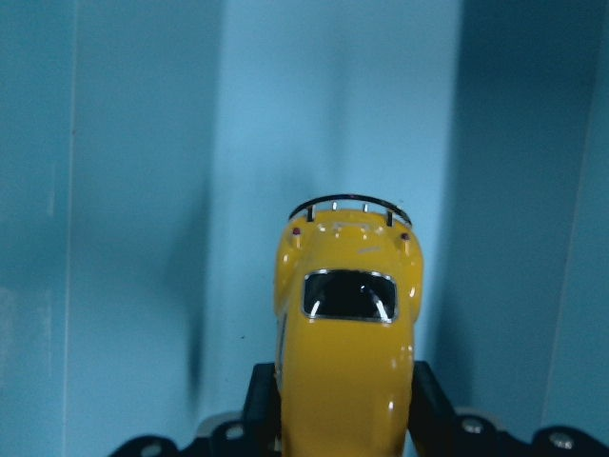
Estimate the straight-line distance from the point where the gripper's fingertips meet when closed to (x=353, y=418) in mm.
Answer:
39

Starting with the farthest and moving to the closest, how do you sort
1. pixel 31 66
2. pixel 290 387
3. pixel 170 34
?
pixel 170 34
pixel 31 66
pixel 290 387

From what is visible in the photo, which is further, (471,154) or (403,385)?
(471,154)

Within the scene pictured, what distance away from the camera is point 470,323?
0.198 meters

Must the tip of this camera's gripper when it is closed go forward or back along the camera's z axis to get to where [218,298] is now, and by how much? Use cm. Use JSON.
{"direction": "forward", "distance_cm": 3.3}

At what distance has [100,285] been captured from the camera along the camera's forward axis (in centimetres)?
19.1

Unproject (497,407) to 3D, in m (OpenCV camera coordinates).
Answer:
(0.089, 0.082, 0.204)

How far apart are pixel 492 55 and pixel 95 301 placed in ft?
0.651

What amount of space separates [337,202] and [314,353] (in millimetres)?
57

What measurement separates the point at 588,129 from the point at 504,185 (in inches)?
1.67

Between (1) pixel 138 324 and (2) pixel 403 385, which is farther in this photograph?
(1) pixel 138 324

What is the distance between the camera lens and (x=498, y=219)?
0.192m

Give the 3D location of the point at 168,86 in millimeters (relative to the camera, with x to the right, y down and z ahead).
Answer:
(-56, -59, 182)

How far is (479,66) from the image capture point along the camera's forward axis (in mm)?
184

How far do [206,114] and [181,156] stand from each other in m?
0.020

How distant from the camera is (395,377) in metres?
0.123

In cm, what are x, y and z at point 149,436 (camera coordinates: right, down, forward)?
(-3.8, 5.1, 10.8)

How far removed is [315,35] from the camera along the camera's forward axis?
0.181 metres

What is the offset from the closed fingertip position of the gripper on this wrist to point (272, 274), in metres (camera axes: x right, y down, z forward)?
(-0.027, -0.038, 0.031)

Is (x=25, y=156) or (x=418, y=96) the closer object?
(x=25, y=156)

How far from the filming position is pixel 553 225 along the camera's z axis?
194mm

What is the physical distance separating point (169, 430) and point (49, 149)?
132mm

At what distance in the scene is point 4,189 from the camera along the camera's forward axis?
0.492 feet

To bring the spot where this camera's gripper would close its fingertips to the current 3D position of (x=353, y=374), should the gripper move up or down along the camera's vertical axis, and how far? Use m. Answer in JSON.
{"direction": "up", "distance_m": 0.018}

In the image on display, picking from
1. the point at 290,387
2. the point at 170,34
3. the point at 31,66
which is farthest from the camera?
the point at 170,34

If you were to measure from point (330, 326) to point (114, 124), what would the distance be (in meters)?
0.126

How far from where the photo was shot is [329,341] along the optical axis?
0.123 metres
